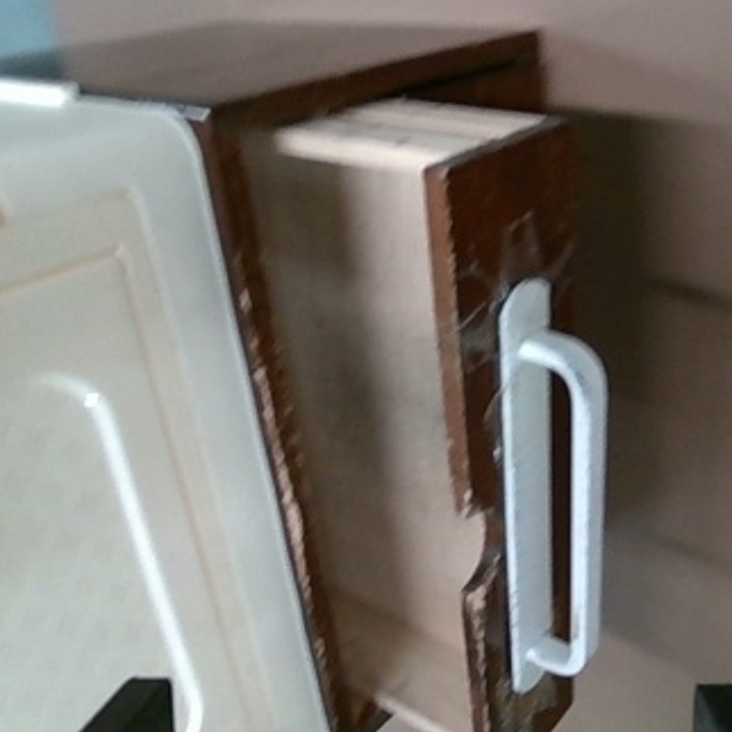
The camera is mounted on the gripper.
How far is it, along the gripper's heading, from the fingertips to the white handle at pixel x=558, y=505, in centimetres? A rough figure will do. 22 centimetres
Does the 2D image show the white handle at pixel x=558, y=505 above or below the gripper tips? above
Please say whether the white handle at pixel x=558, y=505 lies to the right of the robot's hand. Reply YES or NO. YES
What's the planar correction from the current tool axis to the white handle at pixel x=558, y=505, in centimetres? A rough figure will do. right: 4 centimetres; down: 4 centimetres
